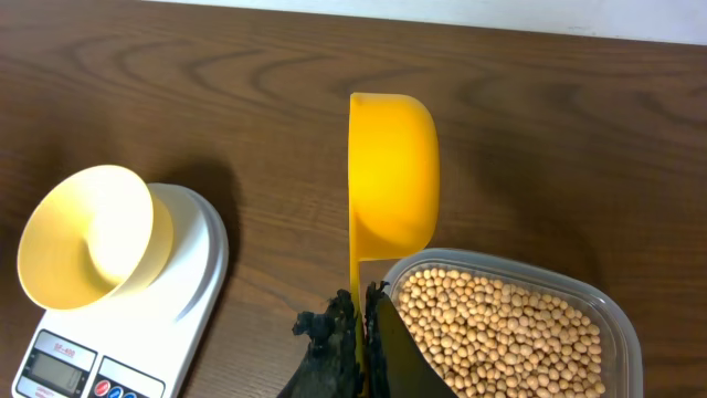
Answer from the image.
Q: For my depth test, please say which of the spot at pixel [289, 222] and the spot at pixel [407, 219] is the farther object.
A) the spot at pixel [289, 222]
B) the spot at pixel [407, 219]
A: A
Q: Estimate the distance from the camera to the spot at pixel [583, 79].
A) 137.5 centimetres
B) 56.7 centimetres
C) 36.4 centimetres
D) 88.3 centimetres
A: C
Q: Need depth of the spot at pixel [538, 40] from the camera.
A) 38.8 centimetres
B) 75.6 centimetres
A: A
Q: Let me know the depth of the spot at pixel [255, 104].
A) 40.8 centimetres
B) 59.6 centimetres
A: A
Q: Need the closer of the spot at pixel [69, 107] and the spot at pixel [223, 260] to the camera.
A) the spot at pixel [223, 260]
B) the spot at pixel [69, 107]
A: A
